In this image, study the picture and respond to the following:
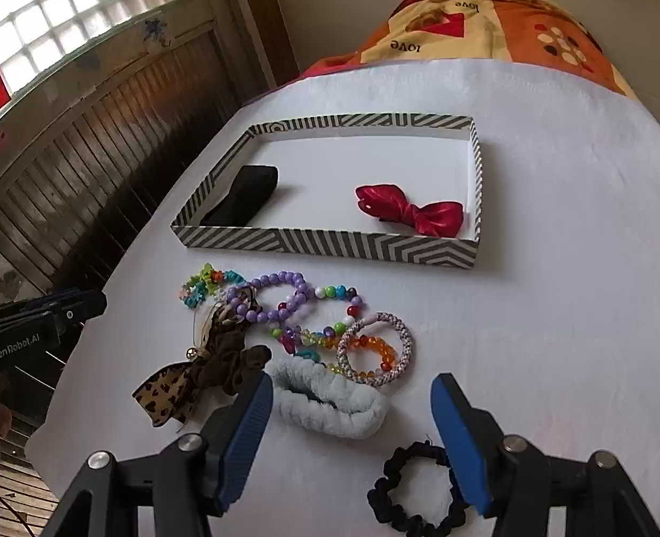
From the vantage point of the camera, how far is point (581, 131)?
0.339m

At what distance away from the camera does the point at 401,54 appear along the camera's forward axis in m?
0.477

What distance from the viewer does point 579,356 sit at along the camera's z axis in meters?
0.192

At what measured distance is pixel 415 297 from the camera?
260 mm

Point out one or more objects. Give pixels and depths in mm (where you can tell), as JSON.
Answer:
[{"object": "black scrunchie", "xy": [420, 490], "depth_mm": 168}, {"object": "striped box", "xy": [332, 244], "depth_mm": 289}, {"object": "black pouch", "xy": [243, 201], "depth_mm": 354}, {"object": "bead bracelets", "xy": [283, 303]}, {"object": "leopard-print bow", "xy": [166, 391], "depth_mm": 221}, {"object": "red bow", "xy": [412, 214], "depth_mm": 290}]

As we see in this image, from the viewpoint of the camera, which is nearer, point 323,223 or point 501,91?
point 323,223

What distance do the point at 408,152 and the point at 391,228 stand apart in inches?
5.45

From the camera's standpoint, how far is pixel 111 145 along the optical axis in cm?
44.3

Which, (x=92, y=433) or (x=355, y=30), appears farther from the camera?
(x=355, y=30)

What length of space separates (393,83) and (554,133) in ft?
0.831

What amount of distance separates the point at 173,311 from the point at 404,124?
14.25 inches

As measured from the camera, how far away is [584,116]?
0.340 meters

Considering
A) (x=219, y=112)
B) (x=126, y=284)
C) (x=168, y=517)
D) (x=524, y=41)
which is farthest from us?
(x=219, y=112)

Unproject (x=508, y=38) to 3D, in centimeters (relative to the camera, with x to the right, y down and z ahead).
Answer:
(31.5, -43.1, 42.5)

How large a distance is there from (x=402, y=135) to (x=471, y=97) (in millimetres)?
126

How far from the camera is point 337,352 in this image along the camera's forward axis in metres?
0.225

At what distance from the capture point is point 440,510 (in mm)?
156

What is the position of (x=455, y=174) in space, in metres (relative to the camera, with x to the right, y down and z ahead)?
(0.141, -0.109, 0.345)
